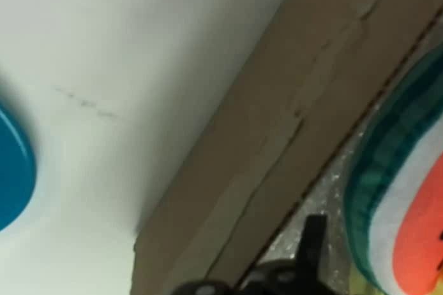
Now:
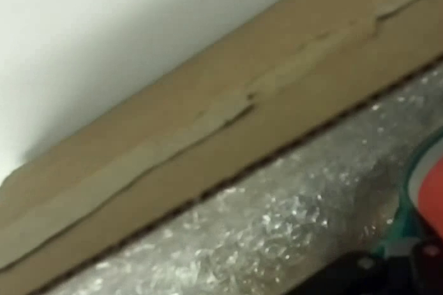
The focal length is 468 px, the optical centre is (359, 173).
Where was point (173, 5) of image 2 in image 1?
[247, 29]
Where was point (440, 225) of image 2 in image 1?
moved
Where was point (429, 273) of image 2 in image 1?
on the gripper
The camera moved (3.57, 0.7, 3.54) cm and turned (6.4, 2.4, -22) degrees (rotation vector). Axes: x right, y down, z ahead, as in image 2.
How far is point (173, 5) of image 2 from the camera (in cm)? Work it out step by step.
Match in image 1: (247, 29)
Lens distortion: small
With the camera's turn undone = (247, 29) rotated by (-6.4, -2.4, 22) degrees = (282, 48)
Disparity in x = 282 - 173 = 109 px
Pixels from centre = 282 - 359 = -77 px
Depth = (focal length * move right - pixels from centre * move ahead) / disparity = (468 * 3.57 - (-77) * 3.54) / 109 = (1670.76 - (-272.58)) / 109 = 1943.34 / 109 = 17.8 cm
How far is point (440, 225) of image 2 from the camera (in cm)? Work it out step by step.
Match in image 1: it moved, so can't triangulate
Depth by eye ≈ 14.3 cm
